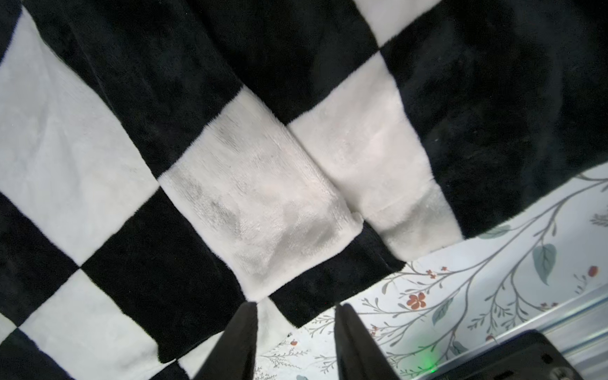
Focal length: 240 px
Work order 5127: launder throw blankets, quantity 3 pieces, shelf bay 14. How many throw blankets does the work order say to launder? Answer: 3 pieces
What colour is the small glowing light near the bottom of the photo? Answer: Green
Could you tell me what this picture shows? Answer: A soft checkered cloth in black and white lies rumpled over a pale surface printed with flowers and branches, with two dark gripper fingertips at the bottom edge.
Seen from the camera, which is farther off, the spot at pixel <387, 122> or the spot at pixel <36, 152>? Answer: the spot at pixel <36, 152>
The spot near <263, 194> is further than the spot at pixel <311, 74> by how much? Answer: roughly 35 mm
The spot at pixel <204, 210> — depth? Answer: roughly 198 mm
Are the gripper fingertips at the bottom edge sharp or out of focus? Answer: Out of focus
